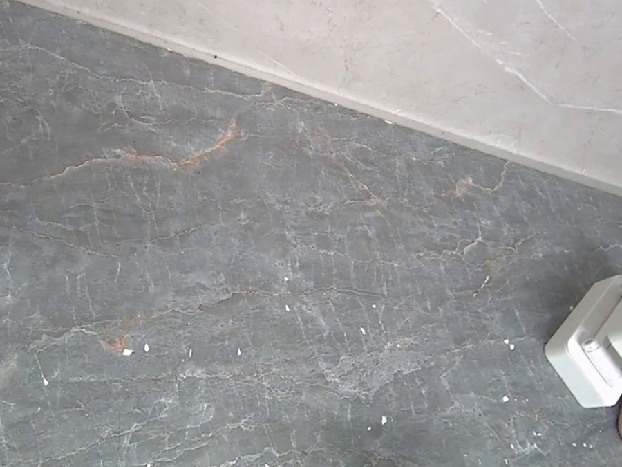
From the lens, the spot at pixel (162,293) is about 33.2 cm away.
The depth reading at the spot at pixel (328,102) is 50.9 cm.
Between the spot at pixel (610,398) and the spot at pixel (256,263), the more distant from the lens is the spot at pixel (610,398).
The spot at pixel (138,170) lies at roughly 36.3 cm from the camera.
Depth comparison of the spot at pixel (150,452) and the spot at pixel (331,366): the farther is the spot at pixel (331,366).
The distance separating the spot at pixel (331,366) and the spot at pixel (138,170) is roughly 21.7 cm.
